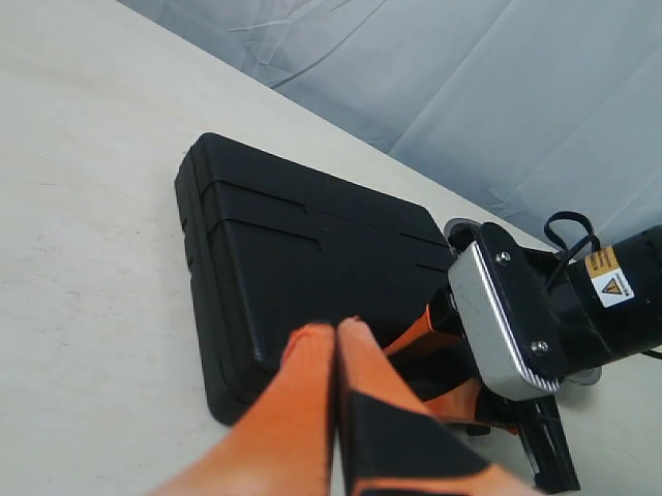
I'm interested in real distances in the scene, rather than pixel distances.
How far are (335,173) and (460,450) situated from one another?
56.2 cm

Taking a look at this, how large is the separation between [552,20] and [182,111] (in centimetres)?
55.3

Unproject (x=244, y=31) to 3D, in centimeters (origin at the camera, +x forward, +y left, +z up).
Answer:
(71.2, 11.8, 26.9)

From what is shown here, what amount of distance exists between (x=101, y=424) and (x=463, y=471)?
0.245 meters

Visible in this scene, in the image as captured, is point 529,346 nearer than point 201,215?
Yes

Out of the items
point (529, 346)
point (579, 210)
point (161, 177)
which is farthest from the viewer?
point (579, 210)

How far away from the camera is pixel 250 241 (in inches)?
12.83

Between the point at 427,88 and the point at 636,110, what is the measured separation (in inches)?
14.28

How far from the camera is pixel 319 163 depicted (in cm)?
61.3

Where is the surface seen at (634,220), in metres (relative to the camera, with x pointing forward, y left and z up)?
(1.029, -0.611, 0.009)

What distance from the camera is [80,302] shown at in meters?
0.296

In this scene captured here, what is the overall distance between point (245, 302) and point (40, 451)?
0.115 m

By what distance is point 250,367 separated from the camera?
0.864ft

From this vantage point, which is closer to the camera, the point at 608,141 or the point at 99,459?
the point at 99,459

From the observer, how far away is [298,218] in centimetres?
37.5

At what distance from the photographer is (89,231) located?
0.336 meters

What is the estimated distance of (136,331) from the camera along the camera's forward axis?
0.305 metres

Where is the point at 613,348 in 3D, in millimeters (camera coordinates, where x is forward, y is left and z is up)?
(269, -149, -65)

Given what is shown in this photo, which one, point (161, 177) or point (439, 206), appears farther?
point (439, 206)

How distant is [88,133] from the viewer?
1.323 feet

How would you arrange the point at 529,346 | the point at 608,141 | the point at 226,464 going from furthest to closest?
1. the point at 608,141
2. the point at 529,346
3. the point at 226,464

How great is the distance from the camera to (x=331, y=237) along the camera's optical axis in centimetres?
38.3

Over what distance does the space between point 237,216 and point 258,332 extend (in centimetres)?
9.0
